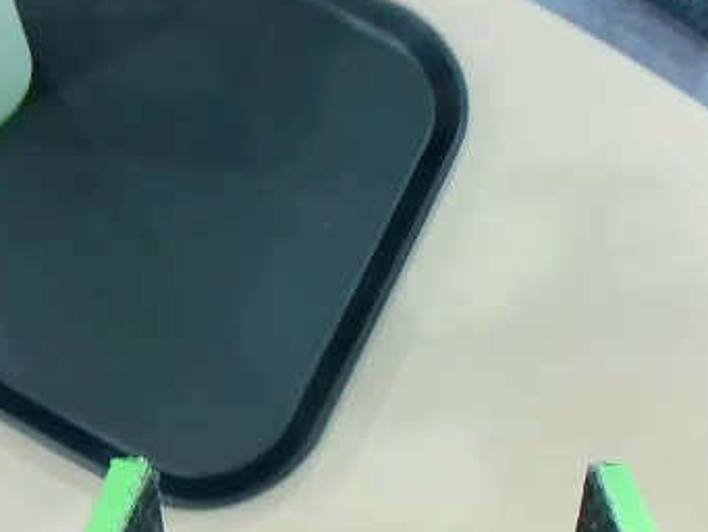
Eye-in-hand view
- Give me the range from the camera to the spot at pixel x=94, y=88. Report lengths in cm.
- 34.3 centimetres
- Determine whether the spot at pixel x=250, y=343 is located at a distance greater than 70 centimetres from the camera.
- No
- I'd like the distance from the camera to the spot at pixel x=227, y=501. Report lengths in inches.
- 12.0 inches
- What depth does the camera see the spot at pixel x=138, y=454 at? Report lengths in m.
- 0.315 metres
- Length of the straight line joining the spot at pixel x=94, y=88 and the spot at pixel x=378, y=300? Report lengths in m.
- 0.171 metres
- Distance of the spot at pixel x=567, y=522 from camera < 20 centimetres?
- No
